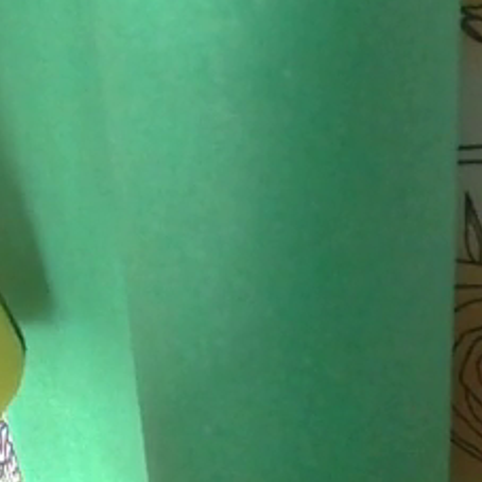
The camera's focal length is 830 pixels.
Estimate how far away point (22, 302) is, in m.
0.111
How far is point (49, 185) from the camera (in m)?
0.099
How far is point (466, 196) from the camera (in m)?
0.068
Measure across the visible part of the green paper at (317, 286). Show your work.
Actual span: about 2.3 cm
Edge pixels: (128, 286), (451, 286)
Apparent span = 451 - 128 = 323 px
